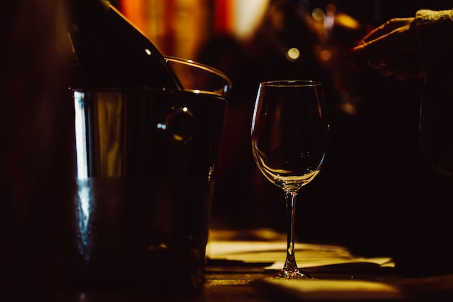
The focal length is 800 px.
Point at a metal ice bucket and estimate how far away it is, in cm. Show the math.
Pixel: (146, 182)
Opposite edges: (126, 286), (172, 58)
Size in pixels = sqrt((172 - 126)^2 + (286 - 58)^2) = 233 px
Real size: about 22.1 cm
Distance = focal length * real size / size in pixels = 800 * 22.1 / 233 = 75.9 cm
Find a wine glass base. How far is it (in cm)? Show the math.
Pixel: (291, 275)
Opposite edges: (271, 274), (314, 278)
Size in pixels = sqrt((314 - 271)^2 + (278 - 274)^2) = 43 px
Real size: about 4.5 cm
Distance = focal length * real size / size in pixels = 800 * 4.5 / 43 = 83.7 cm
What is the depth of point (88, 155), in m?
0.774
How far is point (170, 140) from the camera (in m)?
0.759
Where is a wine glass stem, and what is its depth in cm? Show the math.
Pixel: (290, 231)
Opposite edges: (290, 191), (290, 271)
Size in pixels = 271 - 191 = 80 px
Real size: about 8.7 cm
Distance = focal length * real size / size in pixels = 800 * 8.7 / 80 = 87.0 cm
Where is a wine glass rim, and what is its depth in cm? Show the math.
Pixel: (290, 82)
Opposite edges: (260, 83), (320, 82)
Size in pixels = sqrt((320 - 260)^2 + (83 - 82)^2) = 60 px
Real size: about 6.7 cm
Distance = focal length * real size / size in pixels = 800 * 6.7 / 60 = 89.3 cm
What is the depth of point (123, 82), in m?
0.826
